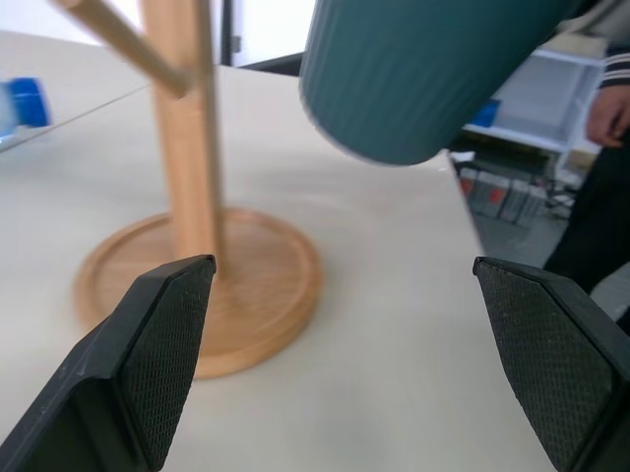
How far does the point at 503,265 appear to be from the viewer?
9.3 centimetres

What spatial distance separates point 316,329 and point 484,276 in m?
0.122

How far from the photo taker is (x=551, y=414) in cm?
7.0

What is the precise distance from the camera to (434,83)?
0.411 ft

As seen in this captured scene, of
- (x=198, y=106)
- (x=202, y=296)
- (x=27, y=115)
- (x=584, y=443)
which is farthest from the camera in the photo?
(x=27, y=115)

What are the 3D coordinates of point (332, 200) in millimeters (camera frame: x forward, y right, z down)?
(327, 14, -32)

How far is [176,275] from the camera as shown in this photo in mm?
79

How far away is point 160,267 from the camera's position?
0.087 metres

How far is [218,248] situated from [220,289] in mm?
28

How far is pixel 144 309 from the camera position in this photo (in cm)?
6.7

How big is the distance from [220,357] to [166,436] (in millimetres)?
107

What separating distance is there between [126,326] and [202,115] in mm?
113

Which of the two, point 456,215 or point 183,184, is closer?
point 183,184

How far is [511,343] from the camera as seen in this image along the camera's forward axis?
0.084 metres

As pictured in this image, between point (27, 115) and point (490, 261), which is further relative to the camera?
point (27, 115)

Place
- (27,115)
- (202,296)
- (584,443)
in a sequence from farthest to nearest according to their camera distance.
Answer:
(27,115)
(202,296)
(584,443)

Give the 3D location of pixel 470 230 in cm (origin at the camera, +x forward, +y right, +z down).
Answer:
(32.0, 12.8, -0.6)

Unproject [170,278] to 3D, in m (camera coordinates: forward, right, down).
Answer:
(0.077, -0.029, 0.008)

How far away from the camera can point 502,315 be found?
90mm

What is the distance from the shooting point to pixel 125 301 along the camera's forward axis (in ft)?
0.227

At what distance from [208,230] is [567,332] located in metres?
0.151

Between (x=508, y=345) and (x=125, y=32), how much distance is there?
121 millimetres

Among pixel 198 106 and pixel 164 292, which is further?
pixel 198 106
